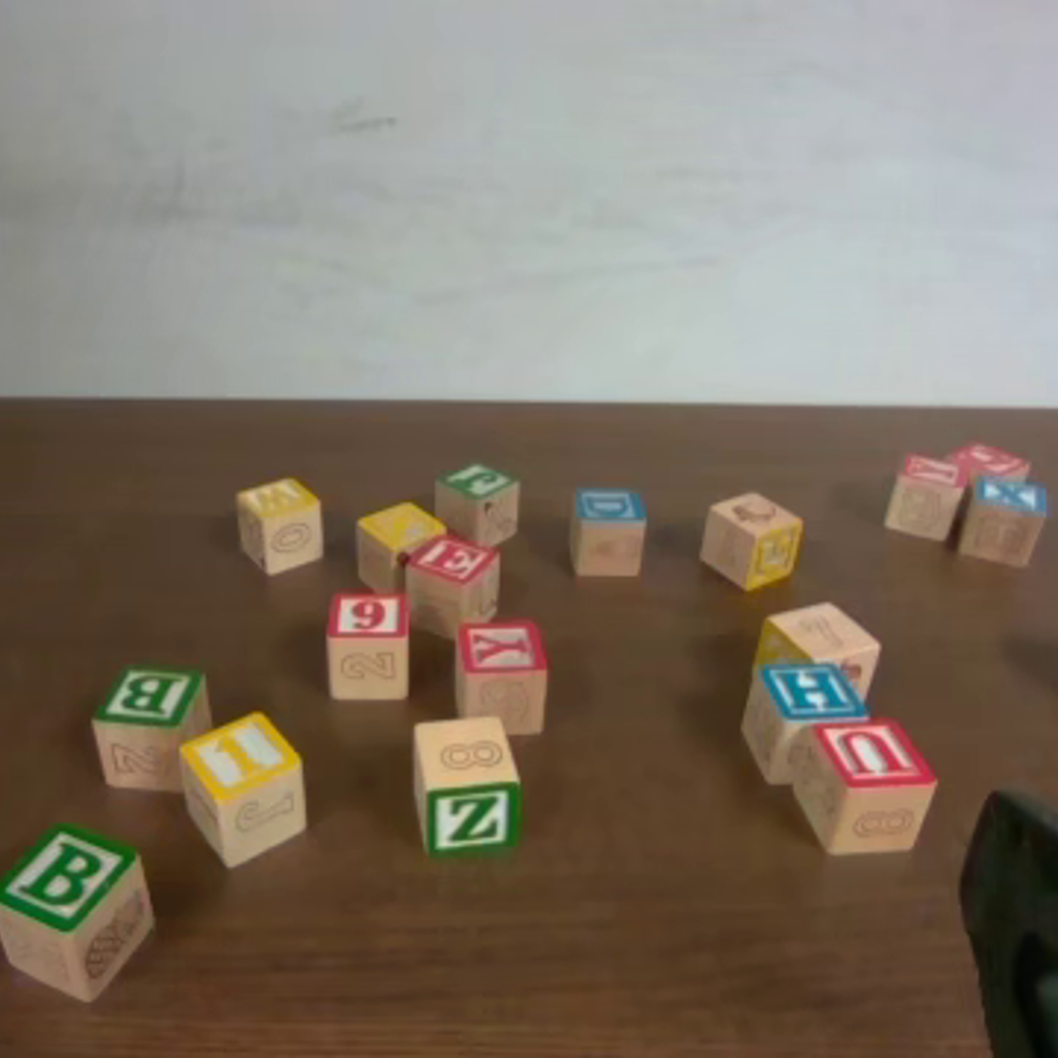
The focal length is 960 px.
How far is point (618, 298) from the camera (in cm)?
59.1
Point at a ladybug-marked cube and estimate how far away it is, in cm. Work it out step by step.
Pixel: (72, 912)
Edge pixels: (19, 967), (134, 853)
Apparent size = sqrt((134 - 19)**2 + (967 - 853)**2) = 162 px
Actual size ~ 4.4 cm
Distance from the camera = focal length * actual size / apparent size = 960 * 4.4 / 162 = 26.1 cm
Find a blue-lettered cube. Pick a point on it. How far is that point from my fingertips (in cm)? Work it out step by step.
Where the fingertips would meet: pixel (426, 869), depth ~ 9.5 cm
Blue-lettered cube: pixel (803, 695), depth ~ 33.0 cm
Ahead = object depth - fingertip depth = 33.0 - 9.5 = 23.5 cm
Right of the fingertips ~ 12.9 cm
Down from the fingertips ~ 2.3 cm
Distance = sqrt(ahead**2 + right**2 + down**2) = sqrt(23.5**2 + 12.9**2 + 2.3**2) = 26.9 cm
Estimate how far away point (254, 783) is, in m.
0.293
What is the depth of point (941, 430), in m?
0.595
